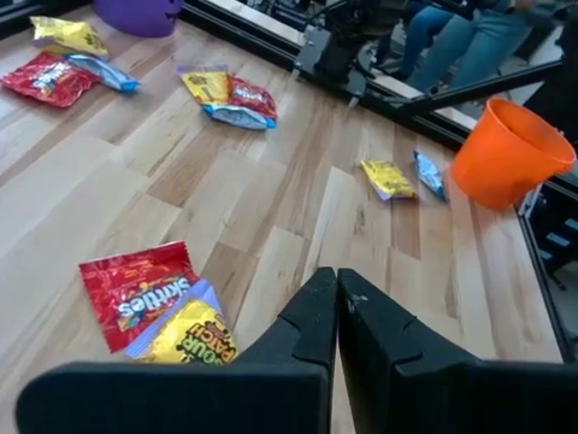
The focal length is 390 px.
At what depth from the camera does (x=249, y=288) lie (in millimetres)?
348

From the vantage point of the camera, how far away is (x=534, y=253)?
0.55m

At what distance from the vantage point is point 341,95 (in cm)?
65.4

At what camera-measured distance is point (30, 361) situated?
0.834 feet

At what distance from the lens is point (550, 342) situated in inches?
17.19

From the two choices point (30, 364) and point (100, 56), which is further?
point (100, 56)

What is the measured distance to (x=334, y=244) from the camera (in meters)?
0.42

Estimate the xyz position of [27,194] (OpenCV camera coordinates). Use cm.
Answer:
(-21.9, -1.9, 33.3)

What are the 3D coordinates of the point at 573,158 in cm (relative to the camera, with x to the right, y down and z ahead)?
(40.8, -8.4, 54.0)

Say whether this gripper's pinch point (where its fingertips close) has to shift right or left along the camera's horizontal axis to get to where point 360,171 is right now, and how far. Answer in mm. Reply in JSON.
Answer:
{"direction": "right", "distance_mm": 84}

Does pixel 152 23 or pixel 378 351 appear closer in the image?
pixel 378 351

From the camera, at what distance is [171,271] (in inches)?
12.74

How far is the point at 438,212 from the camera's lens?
0.53 meters

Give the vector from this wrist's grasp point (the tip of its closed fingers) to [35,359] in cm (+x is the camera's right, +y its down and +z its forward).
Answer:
(-17.8, 7.2, 14.7)

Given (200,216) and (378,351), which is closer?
(378,351)

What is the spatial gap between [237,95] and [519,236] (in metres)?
0.46

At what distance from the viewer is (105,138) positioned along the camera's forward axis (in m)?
0.41

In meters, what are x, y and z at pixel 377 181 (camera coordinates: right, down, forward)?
(0.117, -0.047, 0.513)

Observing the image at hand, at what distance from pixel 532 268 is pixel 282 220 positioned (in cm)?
36.7

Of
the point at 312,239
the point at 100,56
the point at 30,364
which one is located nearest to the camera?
the point at 30,364

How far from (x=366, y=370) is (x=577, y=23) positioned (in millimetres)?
488

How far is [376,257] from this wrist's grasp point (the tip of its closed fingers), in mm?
333

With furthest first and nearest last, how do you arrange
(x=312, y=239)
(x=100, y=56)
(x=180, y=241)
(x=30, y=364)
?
(x=100, y=56) → (x=312, y=239) → (x=180, y=241) → (x=30, y=364)

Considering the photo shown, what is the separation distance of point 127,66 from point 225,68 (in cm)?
14.4

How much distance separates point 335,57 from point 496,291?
42.5 cm

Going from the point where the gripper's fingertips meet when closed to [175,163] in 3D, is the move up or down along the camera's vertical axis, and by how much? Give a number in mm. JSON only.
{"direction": "up", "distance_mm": 77}

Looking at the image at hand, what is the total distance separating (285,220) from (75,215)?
198mm
